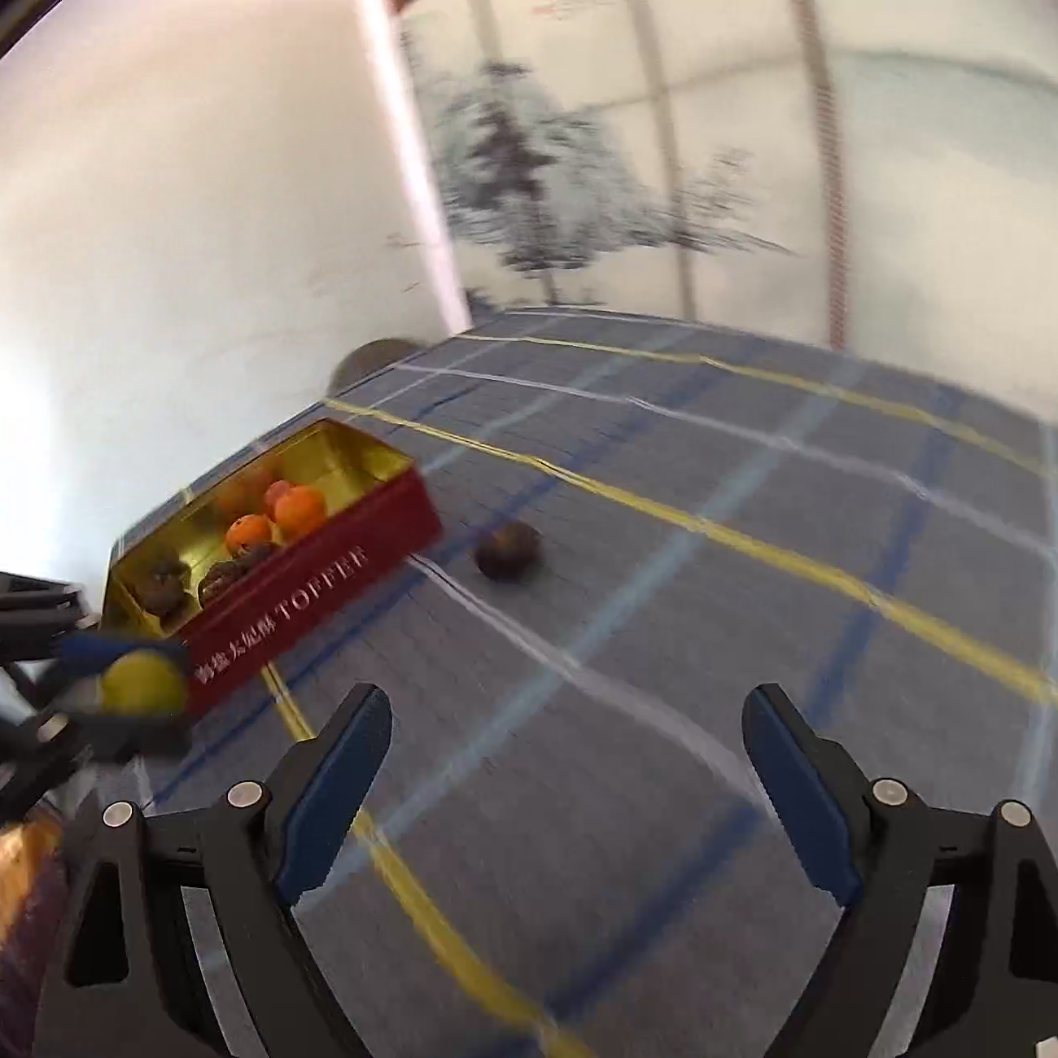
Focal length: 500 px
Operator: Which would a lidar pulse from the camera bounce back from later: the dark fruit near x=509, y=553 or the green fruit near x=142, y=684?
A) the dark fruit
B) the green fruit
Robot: A) the dark fruit
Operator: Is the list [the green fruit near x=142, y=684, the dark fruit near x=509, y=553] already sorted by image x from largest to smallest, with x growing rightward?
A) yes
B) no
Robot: B) no
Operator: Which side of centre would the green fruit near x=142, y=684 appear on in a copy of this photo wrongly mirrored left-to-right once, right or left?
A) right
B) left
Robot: A) right
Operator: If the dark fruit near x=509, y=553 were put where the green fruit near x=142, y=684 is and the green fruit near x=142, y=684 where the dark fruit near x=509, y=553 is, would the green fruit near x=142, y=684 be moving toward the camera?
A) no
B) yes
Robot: A) no
